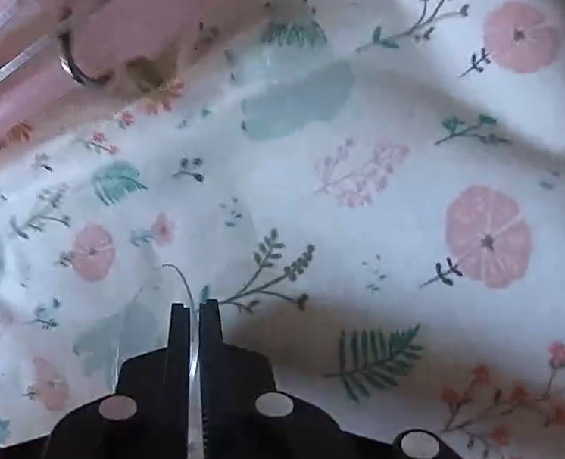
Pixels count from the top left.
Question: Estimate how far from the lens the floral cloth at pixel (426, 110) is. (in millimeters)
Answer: approximately 116 mm

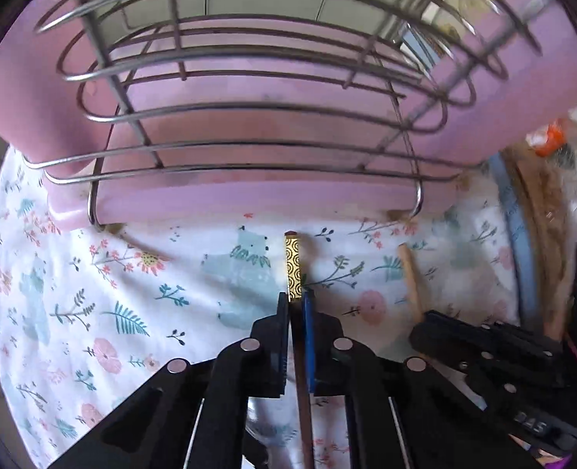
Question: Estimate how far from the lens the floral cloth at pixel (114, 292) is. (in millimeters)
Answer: approximately 96 mm

